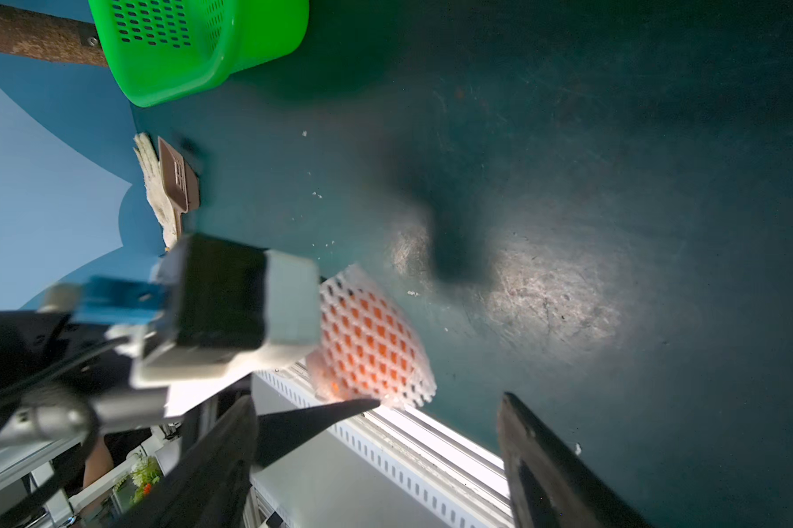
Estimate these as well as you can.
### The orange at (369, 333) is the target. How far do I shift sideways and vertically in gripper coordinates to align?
Move 1 mm left and 24 mm down.

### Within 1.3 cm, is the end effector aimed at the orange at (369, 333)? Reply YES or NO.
NO.

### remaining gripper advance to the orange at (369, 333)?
I'd say 65 mm.

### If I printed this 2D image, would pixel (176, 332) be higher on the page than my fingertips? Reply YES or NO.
YES.

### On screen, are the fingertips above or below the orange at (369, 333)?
In the picture, the fingertips are below the orange at (369, 333).

